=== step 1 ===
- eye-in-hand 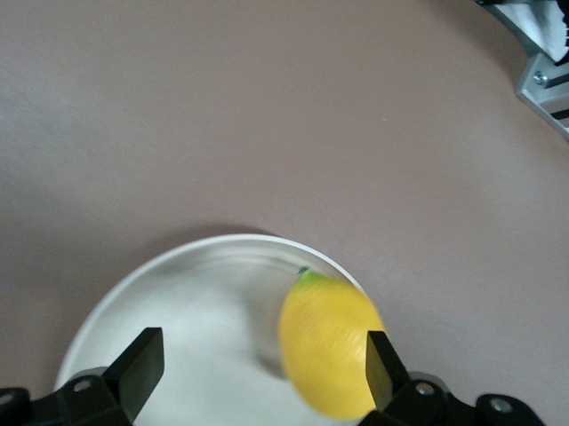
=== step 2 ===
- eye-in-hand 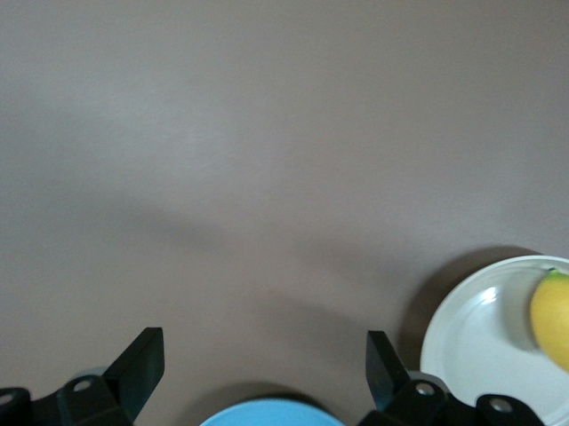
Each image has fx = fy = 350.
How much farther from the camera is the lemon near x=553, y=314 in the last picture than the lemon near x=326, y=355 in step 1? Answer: 3.8in
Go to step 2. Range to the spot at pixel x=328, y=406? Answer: 13.0in
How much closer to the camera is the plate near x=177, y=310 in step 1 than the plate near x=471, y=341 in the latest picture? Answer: 4.3in
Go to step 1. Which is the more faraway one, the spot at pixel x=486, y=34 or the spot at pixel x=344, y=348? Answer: the spot at pixel x=486, y=34
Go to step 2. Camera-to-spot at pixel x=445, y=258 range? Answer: 12.7in
